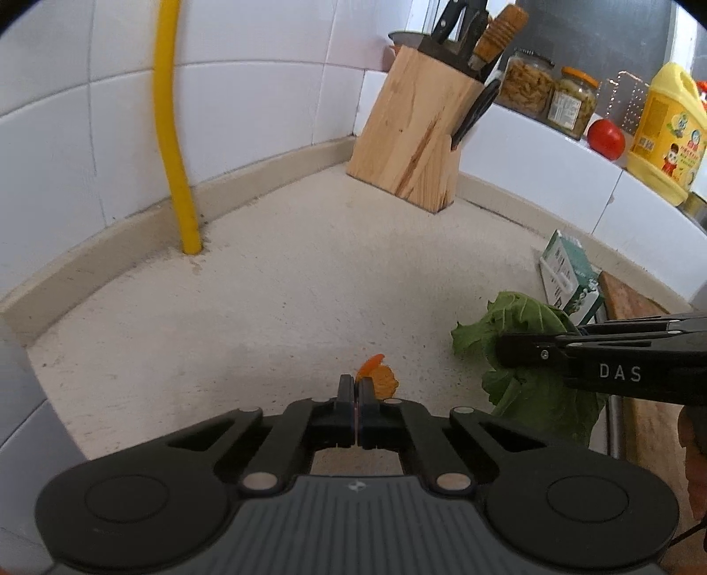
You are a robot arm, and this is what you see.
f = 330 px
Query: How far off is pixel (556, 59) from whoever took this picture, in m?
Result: It's roughly 0.394 m from the lens.
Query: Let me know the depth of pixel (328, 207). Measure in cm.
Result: About 38.7 cm from the camera.
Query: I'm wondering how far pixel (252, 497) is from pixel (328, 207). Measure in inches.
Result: ~14.5 in
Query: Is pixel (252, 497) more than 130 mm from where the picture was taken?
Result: no
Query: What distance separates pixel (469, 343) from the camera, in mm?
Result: It's 220 mm away.
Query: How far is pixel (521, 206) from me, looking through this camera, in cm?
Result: Somewhere near 46.5 cm.
